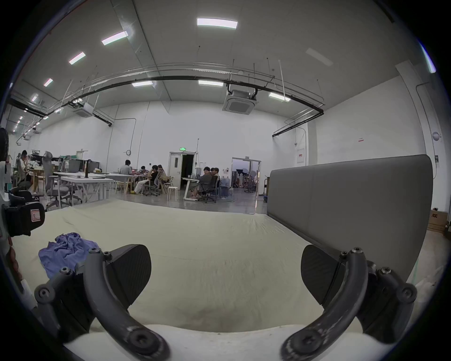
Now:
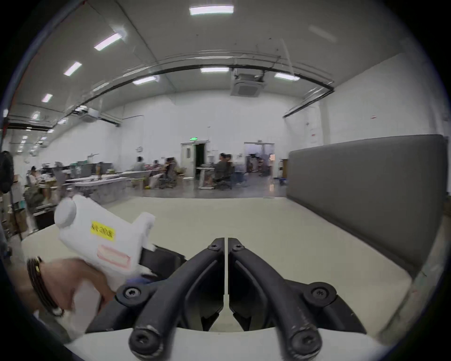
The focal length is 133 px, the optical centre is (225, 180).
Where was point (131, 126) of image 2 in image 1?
[122, 128]
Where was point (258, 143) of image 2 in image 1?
[246, 159]
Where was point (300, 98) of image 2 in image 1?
[290, 118]
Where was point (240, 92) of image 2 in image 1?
[231, 107]
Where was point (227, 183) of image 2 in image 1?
[212, 196]
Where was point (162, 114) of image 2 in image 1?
[154, 121]
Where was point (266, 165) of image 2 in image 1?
[253, 181]
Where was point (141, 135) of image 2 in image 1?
[131, 138]
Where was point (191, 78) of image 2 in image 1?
[186, 88]
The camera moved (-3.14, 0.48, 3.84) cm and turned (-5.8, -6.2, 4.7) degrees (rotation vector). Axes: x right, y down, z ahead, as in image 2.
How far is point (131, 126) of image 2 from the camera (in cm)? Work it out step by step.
Match in image 1: (122, 128)
Lens distortion: too large to triangulate
Estimated depth ~ 658.1 cm
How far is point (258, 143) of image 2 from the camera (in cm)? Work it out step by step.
Match in image 1: (246, 159)
Lens distortion: small
With the camera's turn undone = (246, 159) rotated by (5.8, 6.2, -4.7) degrees = (259, 142)
Shift in x = 259 - 258 = 1 px, too small to triangulate
Estimated depth ~ 716.5 cm
